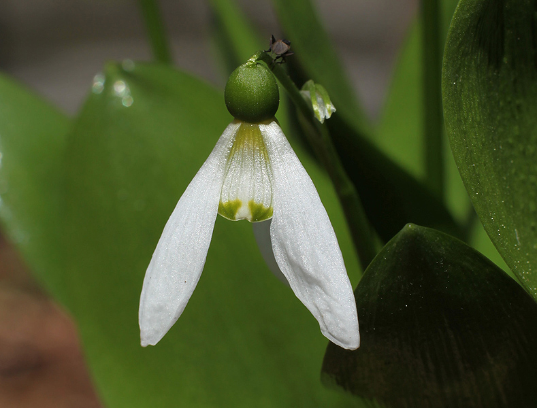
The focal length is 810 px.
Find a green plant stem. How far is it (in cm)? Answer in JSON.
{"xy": [332, 167], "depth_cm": 9.1}
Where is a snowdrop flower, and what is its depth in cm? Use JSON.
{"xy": [251, 197], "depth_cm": 8.0}
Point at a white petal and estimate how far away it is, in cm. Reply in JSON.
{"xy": [309, 244], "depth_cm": 7.6}
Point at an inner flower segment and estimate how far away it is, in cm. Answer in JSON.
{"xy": [247, 178], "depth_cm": 8.0}
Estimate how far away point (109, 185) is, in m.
0.120
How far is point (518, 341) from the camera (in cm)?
8.3
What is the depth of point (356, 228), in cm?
9.5
